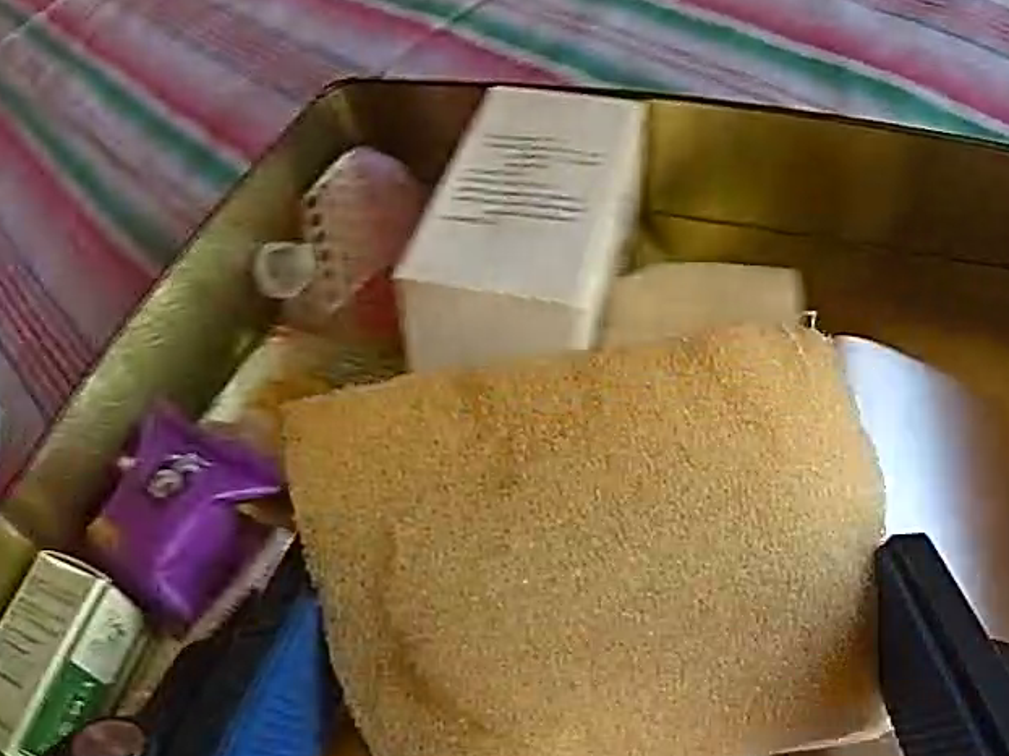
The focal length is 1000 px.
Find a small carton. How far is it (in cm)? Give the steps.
Position in the image: (519, 243)
Opposite edges: (420, 224), (628, 244)
Size in pixels = √((628 - 420)² + (244 - 224)²) = 209 px
True size ≈ 5.7 cm
Depth = focal length · true size / size in pixels = 1000 · 5.7 / 209 = 27.3 cm
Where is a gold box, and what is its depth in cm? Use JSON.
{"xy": [959, 251], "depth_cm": 30.3}
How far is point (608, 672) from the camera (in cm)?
10.3
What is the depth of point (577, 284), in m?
0.253
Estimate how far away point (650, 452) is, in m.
0.114
